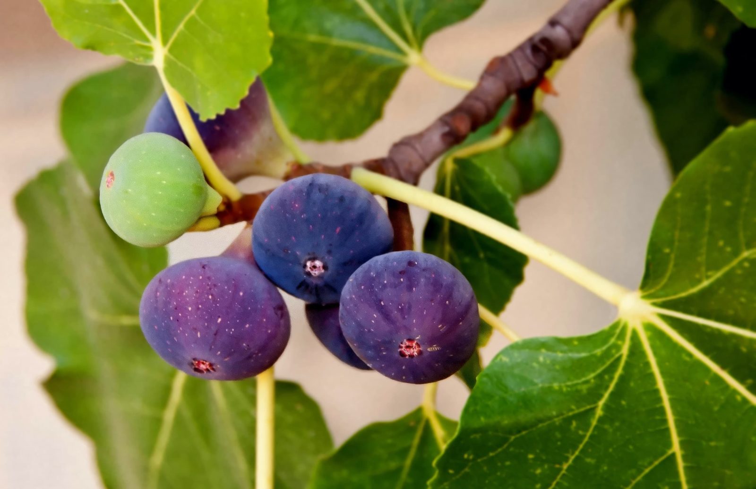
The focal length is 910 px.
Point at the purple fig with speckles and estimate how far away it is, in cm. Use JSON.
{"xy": [215, 318], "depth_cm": 25.5}
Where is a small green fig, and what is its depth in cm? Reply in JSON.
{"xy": [154, 190], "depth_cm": 25.5}
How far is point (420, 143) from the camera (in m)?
0.343
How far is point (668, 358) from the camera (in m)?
0.284
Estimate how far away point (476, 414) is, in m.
0.277
